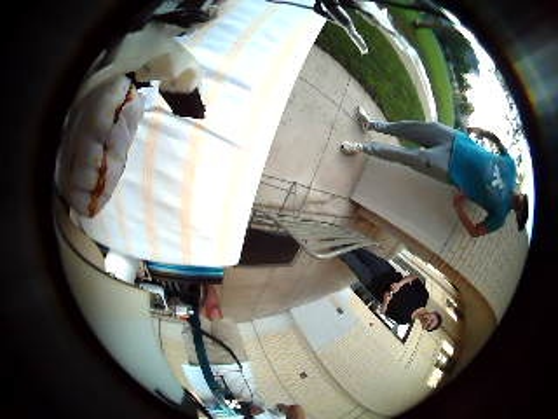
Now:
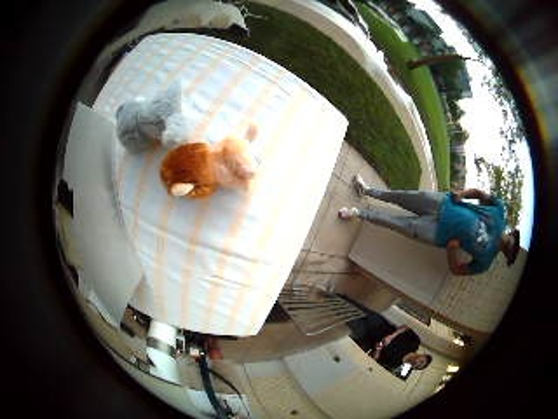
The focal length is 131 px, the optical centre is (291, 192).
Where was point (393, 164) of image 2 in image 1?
[397, 106]
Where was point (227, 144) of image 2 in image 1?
out of view
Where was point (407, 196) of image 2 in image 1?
[417, 126]
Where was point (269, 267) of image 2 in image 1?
[243, 95]
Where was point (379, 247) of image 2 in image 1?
[384, 186]
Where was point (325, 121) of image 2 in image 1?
out of view
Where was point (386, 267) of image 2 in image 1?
[392, 209]
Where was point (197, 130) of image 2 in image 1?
out of view
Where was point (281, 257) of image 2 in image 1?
[264, 81]
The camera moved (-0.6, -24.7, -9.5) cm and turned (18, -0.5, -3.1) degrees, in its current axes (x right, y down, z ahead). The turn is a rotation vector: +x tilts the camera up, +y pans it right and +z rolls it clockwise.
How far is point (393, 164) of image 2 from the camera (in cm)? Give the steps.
In image 1: (397, 106)
Lens distortion: too large to triangulate
Depth by eye ≈ 169.1 cm
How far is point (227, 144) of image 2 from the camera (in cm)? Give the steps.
In image 1: out of view, so can't triangulate
Depth by eye ≈ 15.3 cm
